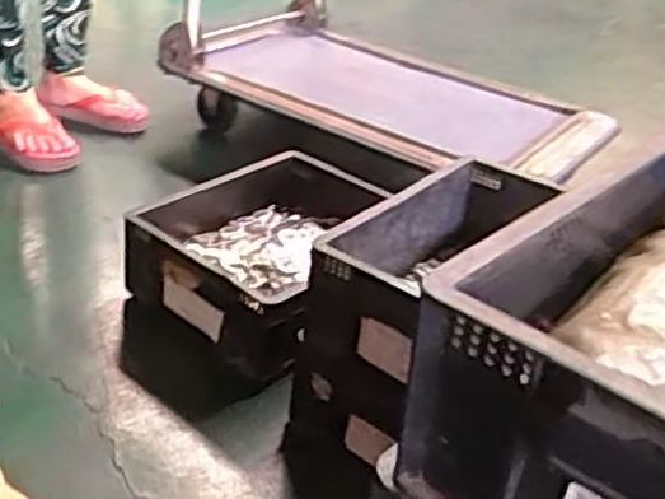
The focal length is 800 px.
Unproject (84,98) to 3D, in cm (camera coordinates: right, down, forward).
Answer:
(-48.3, -29.2, 150.1)

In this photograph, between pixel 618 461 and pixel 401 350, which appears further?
pixel 401 350

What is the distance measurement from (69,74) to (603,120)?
0.98 meters

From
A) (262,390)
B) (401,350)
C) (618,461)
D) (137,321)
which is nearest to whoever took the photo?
(618,461)

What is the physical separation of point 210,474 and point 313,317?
0.608ft

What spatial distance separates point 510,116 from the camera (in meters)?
1.54

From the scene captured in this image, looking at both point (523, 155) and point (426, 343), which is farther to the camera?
point (523, 155)

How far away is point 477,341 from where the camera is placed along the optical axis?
352 millimetres

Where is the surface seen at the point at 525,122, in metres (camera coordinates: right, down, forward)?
(0.341, -0.233, 1.519)

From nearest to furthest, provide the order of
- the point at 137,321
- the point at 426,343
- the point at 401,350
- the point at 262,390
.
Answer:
1. the point at 426,343
2. the point at 401,350
3. the point at 262,390
4. the point at 137,321

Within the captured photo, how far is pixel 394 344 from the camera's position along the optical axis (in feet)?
2.57

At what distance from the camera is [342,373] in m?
0.84

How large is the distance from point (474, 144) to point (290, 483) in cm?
79.5

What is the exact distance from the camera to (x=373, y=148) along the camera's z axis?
1283 millimetres

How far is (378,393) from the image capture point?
817mm

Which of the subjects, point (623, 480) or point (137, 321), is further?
point (137, 321)

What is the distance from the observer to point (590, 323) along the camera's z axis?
0.42m

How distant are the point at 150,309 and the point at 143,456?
232 mm

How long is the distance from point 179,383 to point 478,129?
775mm

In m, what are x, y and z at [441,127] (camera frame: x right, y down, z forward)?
(0.195, -0.225, 1.512)

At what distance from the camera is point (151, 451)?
0.84 metres

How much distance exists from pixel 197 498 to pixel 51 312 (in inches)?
18.54

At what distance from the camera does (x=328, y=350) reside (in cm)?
83.8
